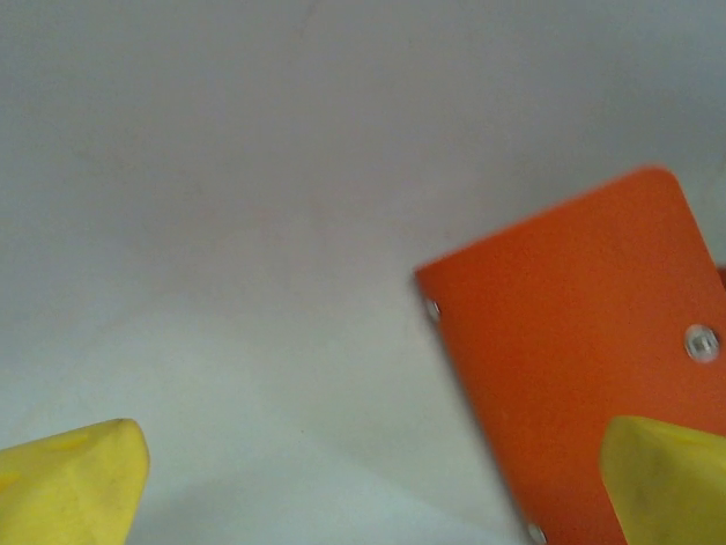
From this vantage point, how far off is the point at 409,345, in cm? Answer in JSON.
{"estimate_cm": 14.8}

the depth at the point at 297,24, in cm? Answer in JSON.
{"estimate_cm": 15.5}

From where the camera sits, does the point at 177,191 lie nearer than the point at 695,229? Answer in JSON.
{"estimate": false}

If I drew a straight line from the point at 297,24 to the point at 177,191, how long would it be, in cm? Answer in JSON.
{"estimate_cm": 7.1}

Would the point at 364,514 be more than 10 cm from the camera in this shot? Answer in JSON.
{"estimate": true}

